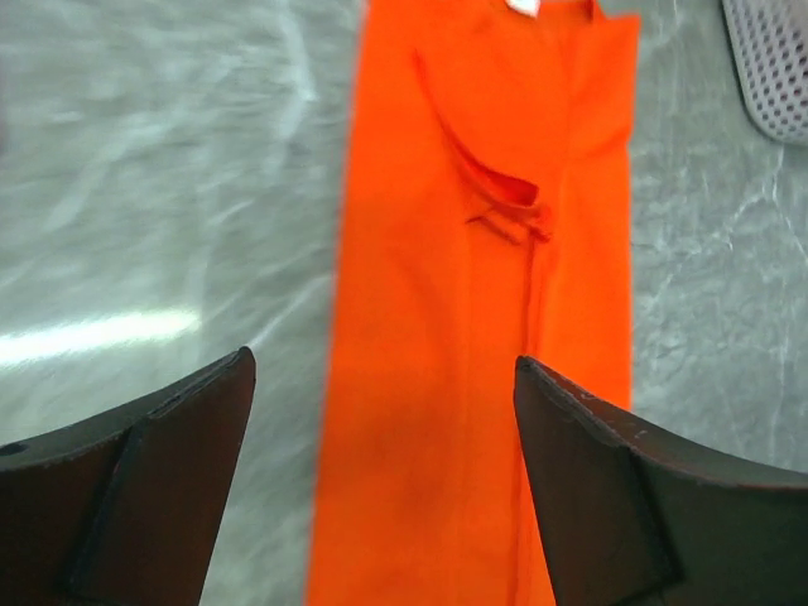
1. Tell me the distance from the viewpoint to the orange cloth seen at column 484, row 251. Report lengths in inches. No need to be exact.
14
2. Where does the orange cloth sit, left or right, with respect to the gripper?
right
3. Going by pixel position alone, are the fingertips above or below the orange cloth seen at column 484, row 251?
below
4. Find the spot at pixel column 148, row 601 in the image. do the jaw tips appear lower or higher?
higher
